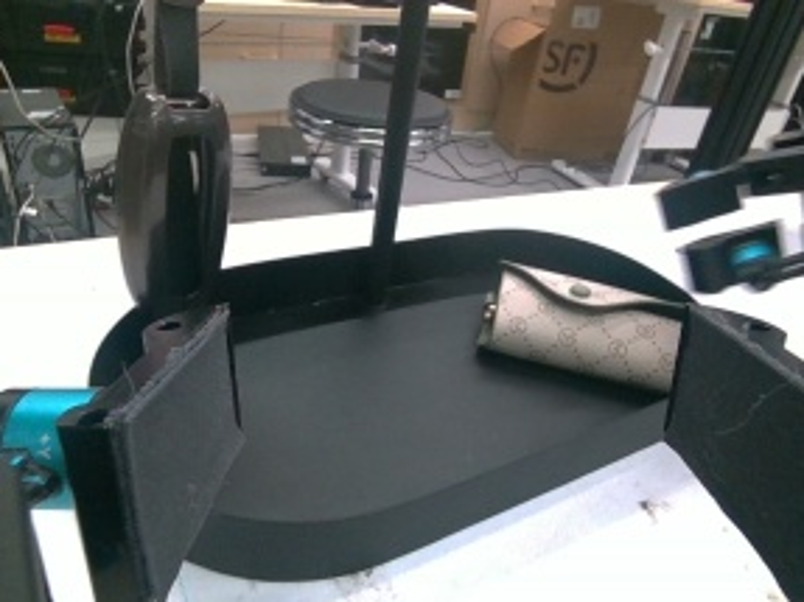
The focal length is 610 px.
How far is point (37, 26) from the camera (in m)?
2.10
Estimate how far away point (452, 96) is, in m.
2.81
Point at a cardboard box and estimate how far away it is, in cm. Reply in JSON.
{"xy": [575, 65], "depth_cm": 244.2}
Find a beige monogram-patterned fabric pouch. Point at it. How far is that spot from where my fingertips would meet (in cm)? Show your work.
Where the fingertips would meet: at (452, 376), depth ≈ 11.4 cm
Beige monogram-patterned fabric pouch: at (586, 329), depth ≈ 29.3 cm
Ahead = object depth - fingertip depth = 29.3 - 11.4 = 17.9 cm
Right of the fingertips ≈ 8.0 cm
Down from the fingertips ≈ -1.1 cm
Distance = √(ahead² + right² + down²) = √(17.9² + 8.0² + (-1.1)²) = 19.6 cm
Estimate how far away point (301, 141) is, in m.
2.27
